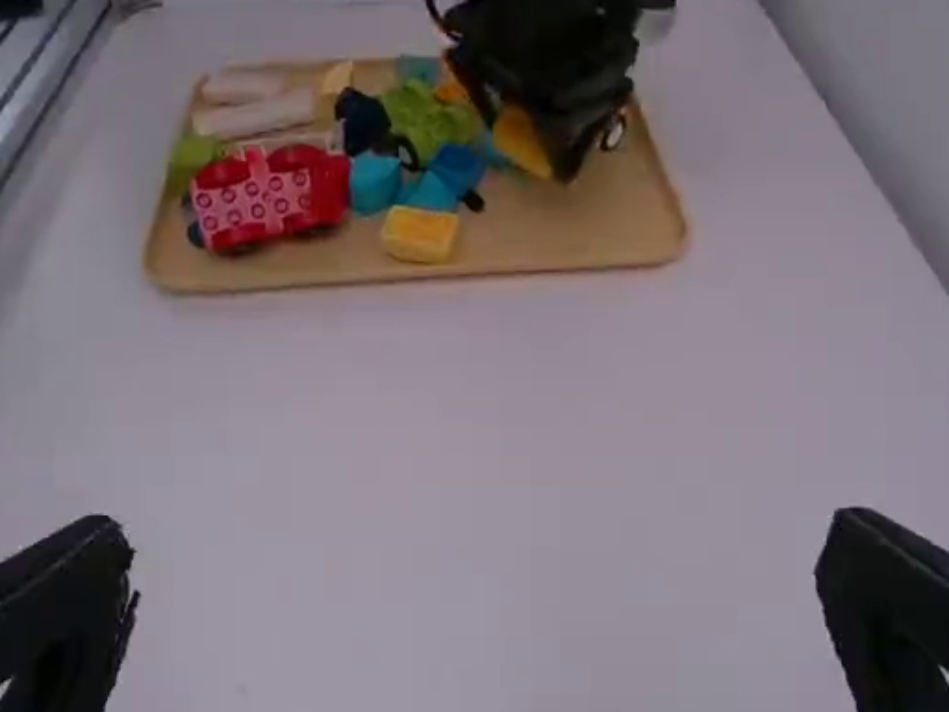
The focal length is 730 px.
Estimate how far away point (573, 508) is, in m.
0.386
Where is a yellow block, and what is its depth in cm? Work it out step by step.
Pixel: (416, 236)
Opposite edges: (383, 230), (453, 241)
Apparent span = √((453 − 383)² + (241 − 230)²) = 71 px
Real span ≈ 4.8 cm
Depth = focal length × real span / apparent span = 730 × 4.8 / 71 = 49.4 cm
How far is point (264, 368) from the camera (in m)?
0.446
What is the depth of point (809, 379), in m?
0.443
